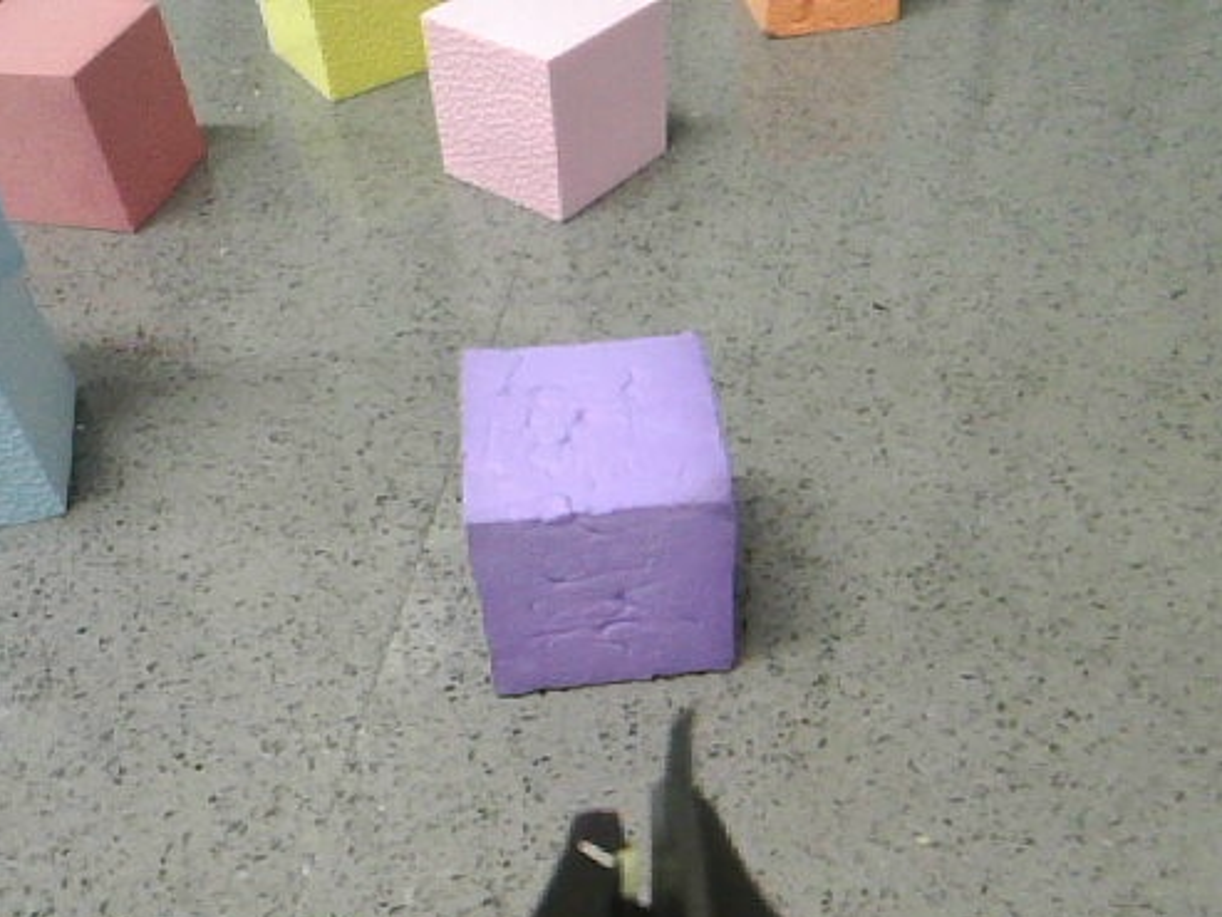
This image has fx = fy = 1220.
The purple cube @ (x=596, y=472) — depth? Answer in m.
Depth: 0.263 m.
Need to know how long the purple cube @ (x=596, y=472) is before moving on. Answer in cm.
It's about 8.1 cm long.
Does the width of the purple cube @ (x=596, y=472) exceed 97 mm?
no
